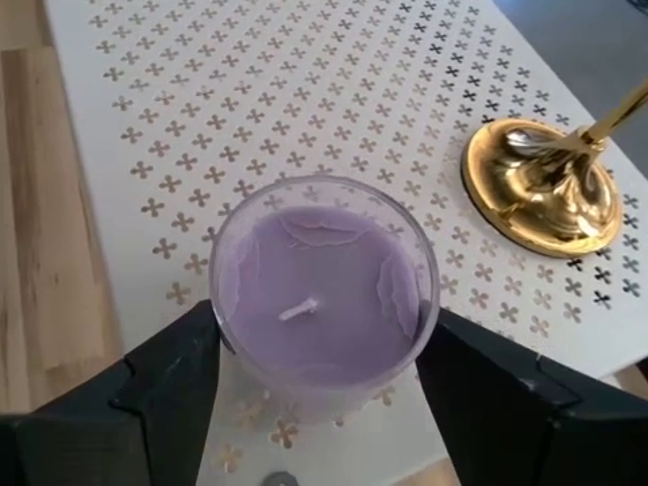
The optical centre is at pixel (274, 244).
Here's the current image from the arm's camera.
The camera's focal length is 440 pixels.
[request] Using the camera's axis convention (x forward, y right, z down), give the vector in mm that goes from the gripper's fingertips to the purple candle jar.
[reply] (-6, -1, -11)
